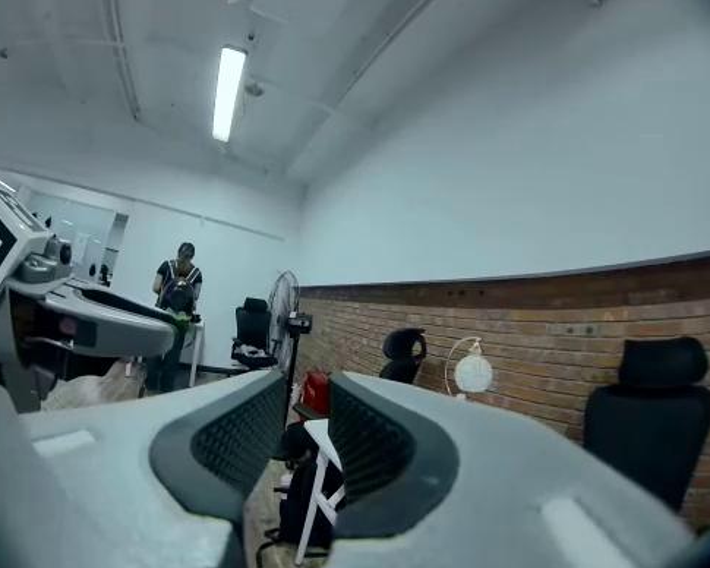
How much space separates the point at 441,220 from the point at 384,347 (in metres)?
0.781

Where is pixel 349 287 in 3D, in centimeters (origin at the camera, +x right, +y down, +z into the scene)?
(-5.6, 3.7, 220.6)

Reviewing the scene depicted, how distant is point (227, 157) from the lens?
8.857ft

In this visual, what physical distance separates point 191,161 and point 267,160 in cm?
116.8

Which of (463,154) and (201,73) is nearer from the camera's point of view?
(463,154)

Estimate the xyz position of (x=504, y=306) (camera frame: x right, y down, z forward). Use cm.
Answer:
(74.0, 11.6, 104.5)

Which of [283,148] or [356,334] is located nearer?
[356,334]

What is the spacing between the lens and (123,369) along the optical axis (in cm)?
165.0

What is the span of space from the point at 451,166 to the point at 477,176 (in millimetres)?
205

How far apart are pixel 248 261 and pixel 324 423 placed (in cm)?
272.8

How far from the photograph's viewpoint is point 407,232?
1475 millimetres

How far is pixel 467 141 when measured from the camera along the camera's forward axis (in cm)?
112.6

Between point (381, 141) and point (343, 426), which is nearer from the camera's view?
point (343, 426)

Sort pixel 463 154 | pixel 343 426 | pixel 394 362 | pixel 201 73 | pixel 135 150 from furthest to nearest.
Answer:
pixel 135 150 > pixel 201 73 > pixel 463 154 > pixel 394 362 > pixel 343 426

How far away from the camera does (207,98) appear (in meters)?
1.747

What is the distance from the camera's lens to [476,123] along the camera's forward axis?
1074 millimetres

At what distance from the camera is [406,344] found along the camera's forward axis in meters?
1.137

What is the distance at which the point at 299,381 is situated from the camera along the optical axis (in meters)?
2.706

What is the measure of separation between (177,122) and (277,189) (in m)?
1.834

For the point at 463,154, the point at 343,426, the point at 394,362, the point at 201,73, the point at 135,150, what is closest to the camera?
the point at 343,426

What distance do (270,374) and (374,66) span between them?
7.272ft

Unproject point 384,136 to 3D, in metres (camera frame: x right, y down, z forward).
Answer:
(0.312, -1.314, 1.805)

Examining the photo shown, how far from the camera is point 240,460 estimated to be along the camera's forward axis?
68 millimetres
